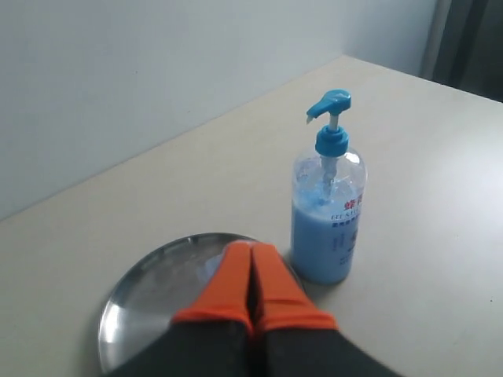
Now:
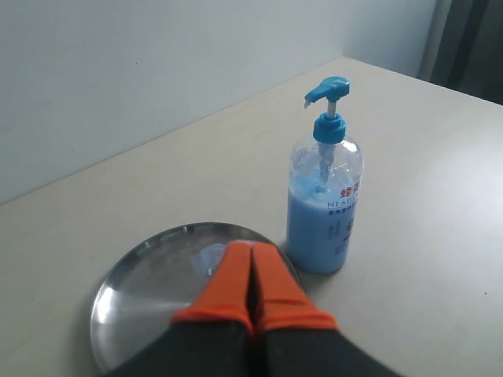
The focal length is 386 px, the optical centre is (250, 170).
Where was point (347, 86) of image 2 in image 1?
[349, 99]
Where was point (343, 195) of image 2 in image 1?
[346, 208]
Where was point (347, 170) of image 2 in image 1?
[351, 182]
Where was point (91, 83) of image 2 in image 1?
[91, 95]
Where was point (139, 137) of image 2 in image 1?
[141, 146]
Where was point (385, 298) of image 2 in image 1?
[391, 307]
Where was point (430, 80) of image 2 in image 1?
[431, 78]
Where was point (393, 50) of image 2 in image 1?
[393, 48]
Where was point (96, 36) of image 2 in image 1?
[95, 48]
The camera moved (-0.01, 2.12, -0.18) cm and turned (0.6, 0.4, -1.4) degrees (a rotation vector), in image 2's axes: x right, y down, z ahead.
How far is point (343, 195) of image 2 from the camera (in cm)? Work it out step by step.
Match in image 1: (346, 208)
Lens distortion: small
Without the rotation = (346, 208) rotated by (-0.6, -0.4, 1.4) degrees = (342, 214)
Shift in y = 214 - 195 = 19 px
Pixels from centre = 214 - 170 = 44 px
Depth = (focal length · move down - pixels from centre · move ahead) / shift = (386 · 2.12 - 44 · (-0.18)) / 19 = (818.32 - (-7.92)) / 19 = 826.24 / 19 = 43.5 cm
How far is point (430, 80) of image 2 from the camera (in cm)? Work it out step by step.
Match in image 1: (431, 78)
Lens distortion: small
Without the rotation = (431, 78) rotated by (-0.6, -0.4, 1.4) degrees = (429, 87)
Shift in y = 87 - 80 = 7 px, too small to triangulate
Depth ≈ 150.1 cm
